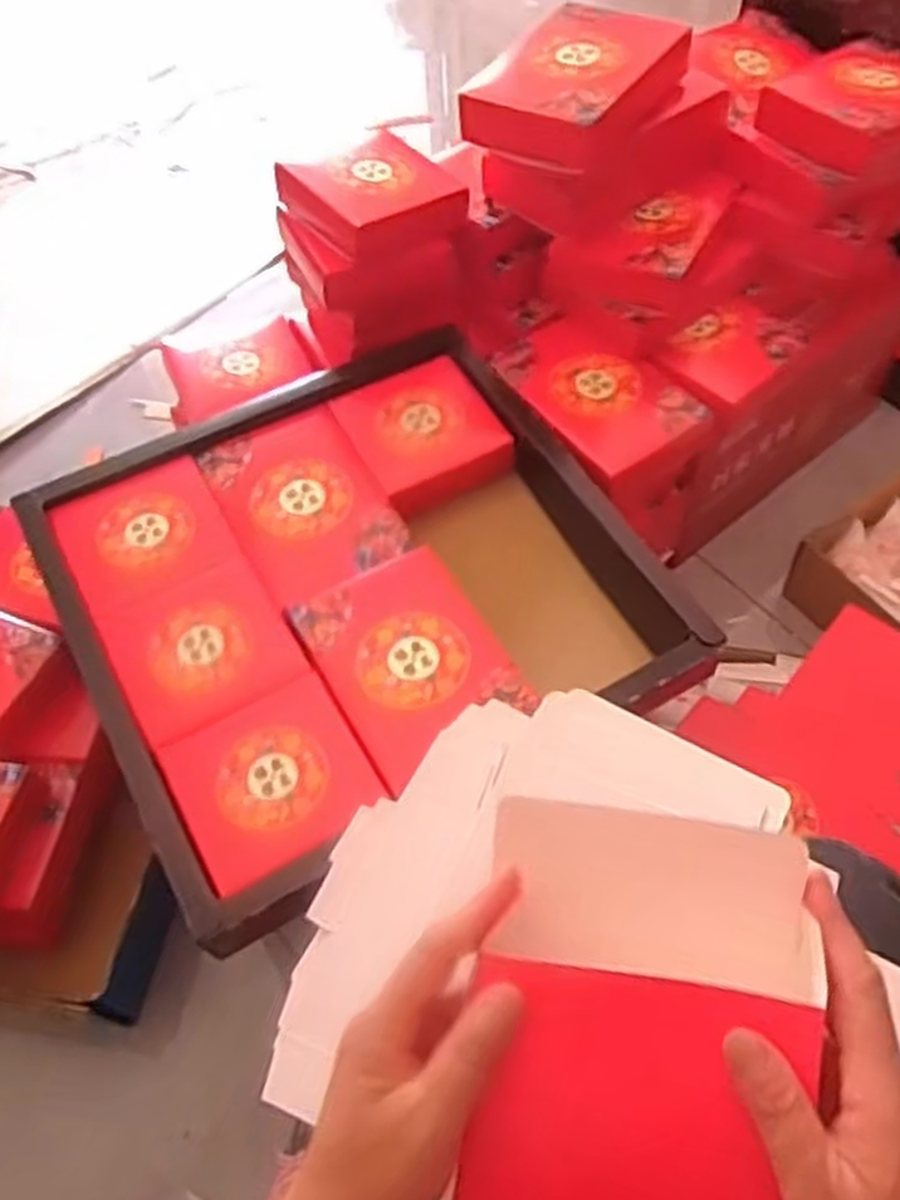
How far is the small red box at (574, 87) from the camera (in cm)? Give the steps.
Edges: (502, 154), (663, 20)
Actual size ≈ 18.4 cm
Size in the image = √((663 − 502)² + (154 − 20)²) = 209 px
Focal length ≈ 960 px
Distance from the camera = focal length × actual size / size in the image = 960 × 18.4 / 209 = 84.5 cm
